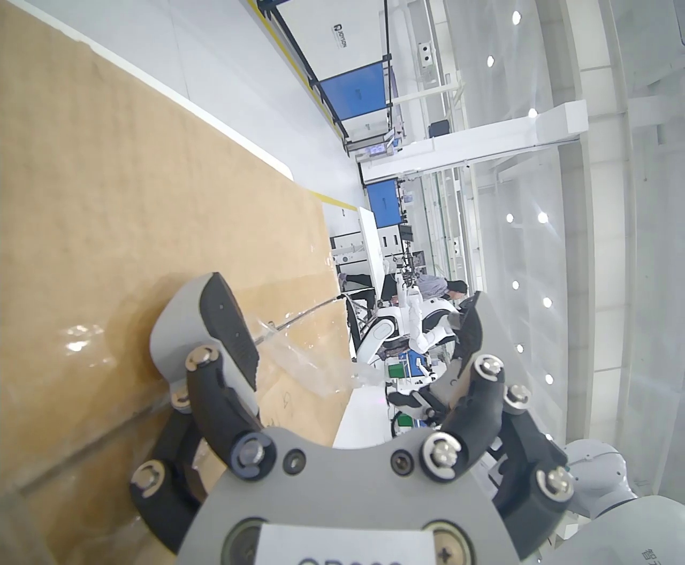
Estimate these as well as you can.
The spot at <220, 145> — depth (inches)? Return JSON. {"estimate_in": 5.4}
Estimate the distance between the camera and the spot at <214, 416>. Report lengths in inches. Return JSON. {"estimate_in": 2.6}
Which is at a greater distance from the camera, the spot at <376, 330> or the spot at <367, 99>? Return JSON. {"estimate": "spot at <367, 99>"}
